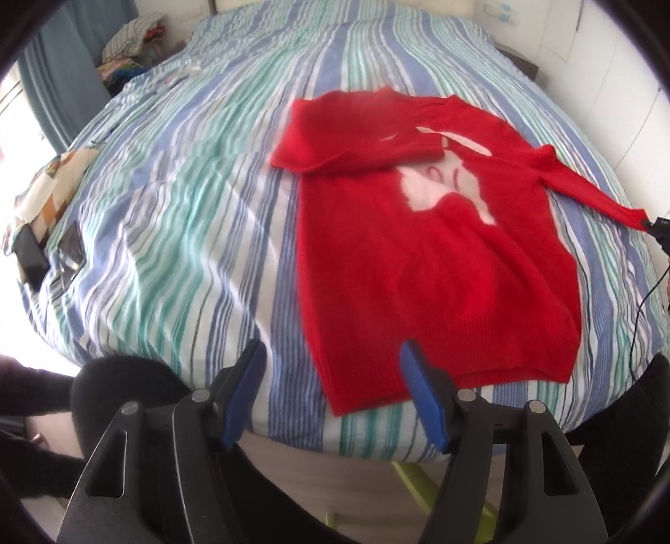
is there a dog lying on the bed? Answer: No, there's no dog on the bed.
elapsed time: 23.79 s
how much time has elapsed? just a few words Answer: 23.79 s elapsed
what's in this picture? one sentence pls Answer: A two-jaw gripper faces a bed with a striped cover, where a red sweater with a white design is laid out with part of it folded over.
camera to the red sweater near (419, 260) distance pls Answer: Approximately 23.3 centimetres
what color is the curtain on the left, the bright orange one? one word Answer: Blue
